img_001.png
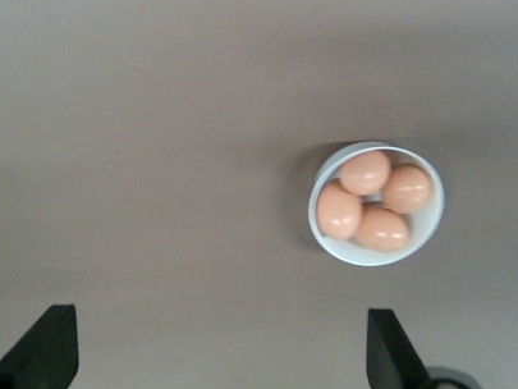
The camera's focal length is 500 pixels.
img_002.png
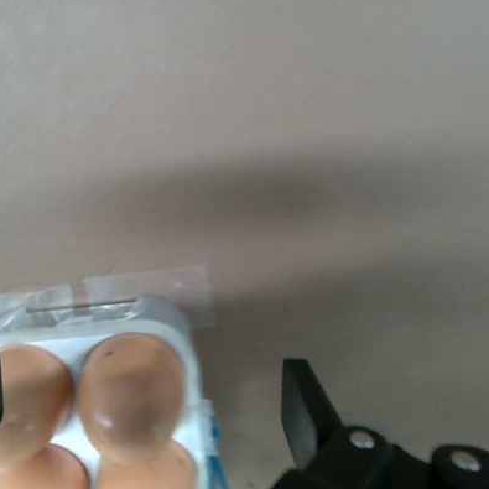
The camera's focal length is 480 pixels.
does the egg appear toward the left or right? left
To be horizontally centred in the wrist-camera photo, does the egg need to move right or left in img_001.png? left
